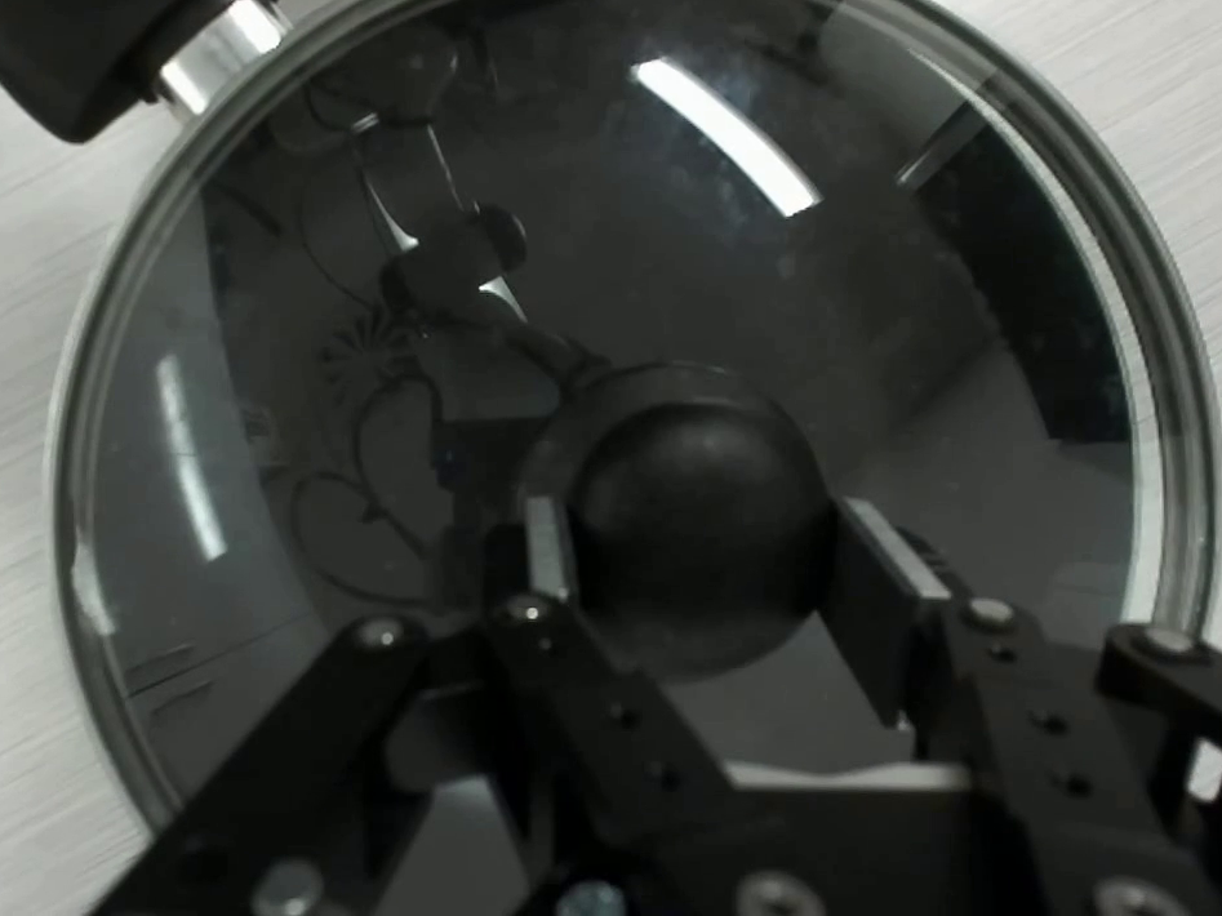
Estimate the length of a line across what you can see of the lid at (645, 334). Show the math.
True size ≈ 24.6 cm
Edges: (56, 446), (1156, 238)
Size in pixels = √((1156 − 56)² + (446 − 238)²) = 1119 px
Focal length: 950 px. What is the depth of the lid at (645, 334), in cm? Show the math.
Distance from the camera = focal length × true size / size in pixels = 950 × 24.6 / 1119 = 20.9 cm
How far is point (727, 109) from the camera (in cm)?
20.9
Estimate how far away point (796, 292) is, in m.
0.211
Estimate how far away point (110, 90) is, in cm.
21.0
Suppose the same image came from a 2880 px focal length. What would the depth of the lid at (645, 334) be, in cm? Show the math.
Distance from the camera = focal length × true size / size in pixels = 2880 × 24.6 / 1119 = 63.3 cm
